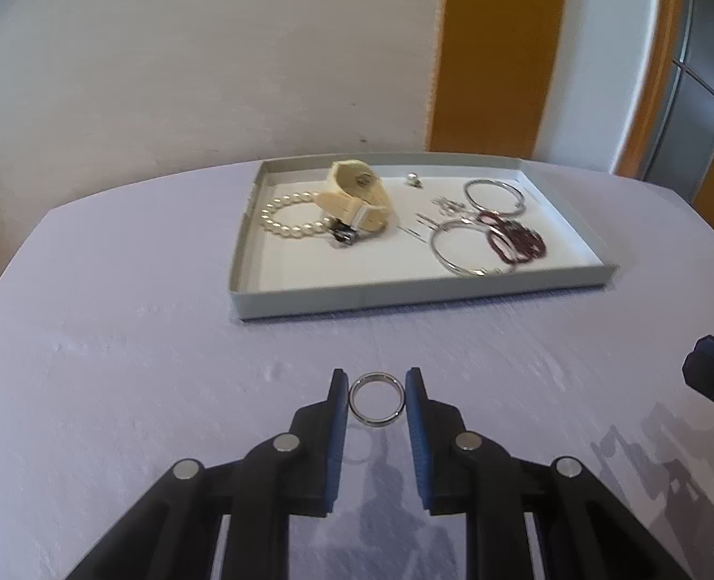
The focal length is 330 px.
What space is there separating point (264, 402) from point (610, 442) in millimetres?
212

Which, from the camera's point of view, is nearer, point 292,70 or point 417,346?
point 417,346

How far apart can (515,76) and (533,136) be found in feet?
0.328

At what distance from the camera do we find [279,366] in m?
0.189

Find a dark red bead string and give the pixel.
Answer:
(520,240)

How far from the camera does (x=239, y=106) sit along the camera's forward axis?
34.8cm

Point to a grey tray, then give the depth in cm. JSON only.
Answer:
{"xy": [422, 292], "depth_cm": 20.6}

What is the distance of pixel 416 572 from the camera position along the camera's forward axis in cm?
11.0

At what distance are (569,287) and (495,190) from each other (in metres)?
0.150

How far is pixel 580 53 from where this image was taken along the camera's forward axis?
0.966ft

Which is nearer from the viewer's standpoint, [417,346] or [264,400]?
[264,400]

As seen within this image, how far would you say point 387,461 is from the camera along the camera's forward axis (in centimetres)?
15.1

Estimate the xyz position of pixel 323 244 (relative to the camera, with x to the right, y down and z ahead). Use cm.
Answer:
(-2.7, -3.6, 26.4)

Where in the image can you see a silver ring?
(376, 398)

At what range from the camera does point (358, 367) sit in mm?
189

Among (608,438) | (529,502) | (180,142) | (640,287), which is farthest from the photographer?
(180,142)

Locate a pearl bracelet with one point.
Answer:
(292, 219)

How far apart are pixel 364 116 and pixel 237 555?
43.2 centimetres

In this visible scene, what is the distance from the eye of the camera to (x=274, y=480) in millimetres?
66

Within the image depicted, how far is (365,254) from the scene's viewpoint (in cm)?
25.6

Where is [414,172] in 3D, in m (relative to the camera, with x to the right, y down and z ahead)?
(0.058, -0.123, 0.328)

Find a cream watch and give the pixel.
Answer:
(357, 194)
